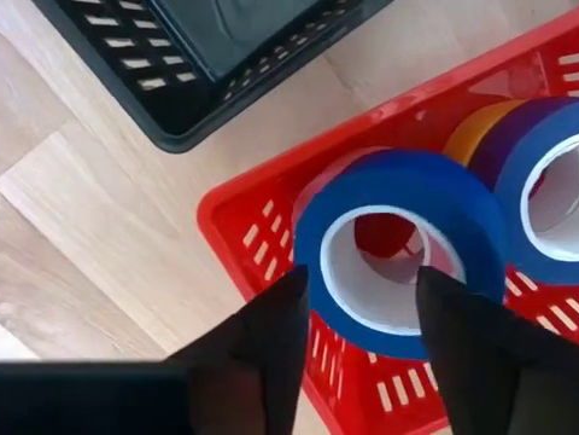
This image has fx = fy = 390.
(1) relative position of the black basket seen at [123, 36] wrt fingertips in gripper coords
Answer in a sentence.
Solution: Your fingertips get to the black basket seen at [123, 36] if you move the hand 0.072 m to the left, 0.066 m up and 0.031 m forward.
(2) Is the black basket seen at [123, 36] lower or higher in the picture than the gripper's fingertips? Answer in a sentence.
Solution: The black basket seen at [123, 36] is higher in the picture.
